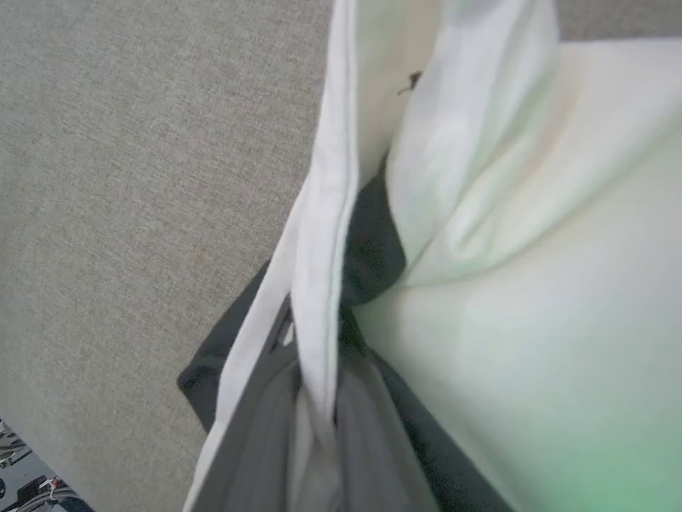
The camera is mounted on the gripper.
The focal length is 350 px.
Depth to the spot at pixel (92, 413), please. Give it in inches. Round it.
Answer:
Roughly 6 inches.
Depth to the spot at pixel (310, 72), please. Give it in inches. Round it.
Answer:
Roughly 5 inches.
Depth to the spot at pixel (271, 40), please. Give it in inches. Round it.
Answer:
Roughly 5 inches.
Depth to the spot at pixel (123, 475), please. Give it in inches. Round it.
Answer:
Roughly 6 inches.
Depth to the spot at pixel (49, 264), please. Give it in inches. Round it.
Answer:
Roughly 6 inches.
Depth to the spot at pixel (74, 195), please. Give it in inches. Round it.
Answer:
Roughly 6 inches.
